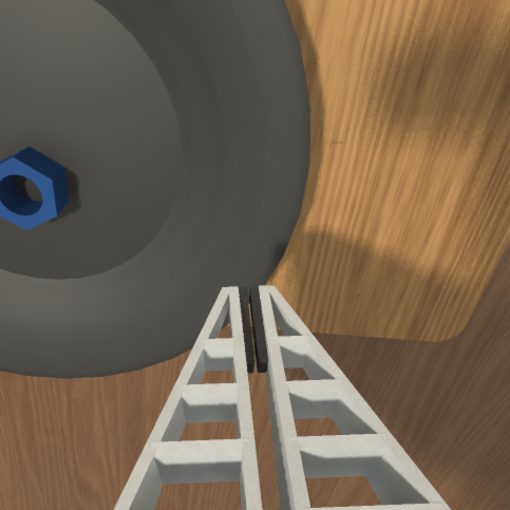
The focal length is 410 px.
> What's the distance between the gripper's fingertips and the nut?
About 0.106 metres straight-line.
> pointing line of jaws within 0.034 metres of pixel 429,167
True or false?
false
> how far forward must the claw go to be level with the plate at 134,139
That'd be 0.069 metres.
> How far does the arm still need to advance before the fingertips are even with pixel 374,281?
Approx. 0.050 metres.
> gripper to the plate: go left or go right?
Going by the photo, left.
